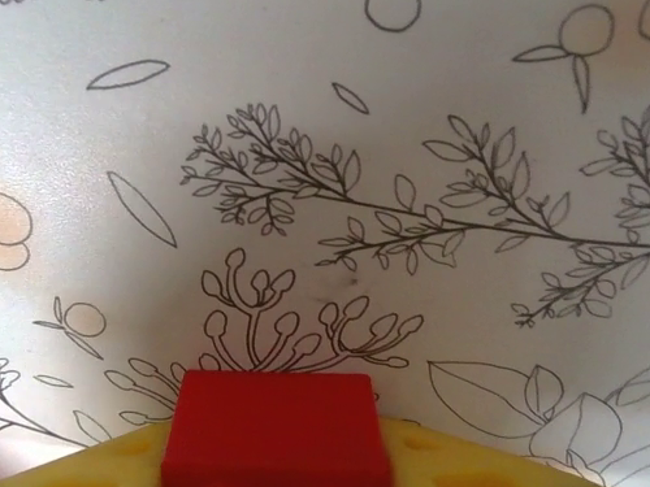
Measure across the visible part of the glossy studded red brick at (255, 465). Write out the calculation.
Actual size ≈ 3.2 cm
Endpoints: (161, 465), (389, 465)
Size in pixels = 389 - 161 = 228 px
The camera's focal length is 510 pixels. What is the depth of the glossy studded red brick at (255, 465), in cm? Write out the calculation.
Distance from the camera = focal length × actual size / size in pixels = 510 × 3.2 / 228 = 7.2 cm
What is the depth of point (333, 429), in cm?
7.6
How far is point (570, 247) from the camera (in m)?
0.072
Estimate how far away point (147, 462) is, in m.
0.073
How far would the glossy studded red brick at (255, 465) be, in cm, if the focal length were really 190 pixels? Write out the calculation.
Distance from the camera = focal length × actual size / size in pixels = 190 × 3.2 / 228 = 2.7 cm
